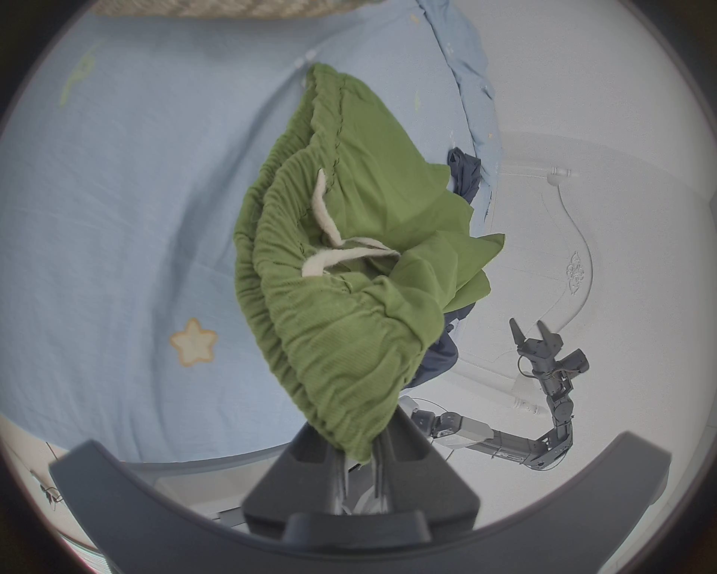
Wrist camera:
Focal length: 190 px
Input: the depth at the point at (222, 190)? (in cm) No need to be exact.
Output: 10 cm
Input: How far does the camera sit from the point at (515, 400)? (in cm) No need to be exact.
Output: 67 cm
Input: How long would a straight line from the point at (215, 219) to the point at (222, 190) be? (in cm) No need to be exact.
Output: 2 cm
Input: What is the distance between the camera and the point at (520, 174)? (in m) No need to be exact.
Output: 0.92 m
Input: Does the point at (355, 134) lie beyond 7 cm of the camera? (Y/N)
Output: Y
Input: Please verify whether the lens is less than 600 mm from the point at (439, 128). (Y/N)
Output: Y
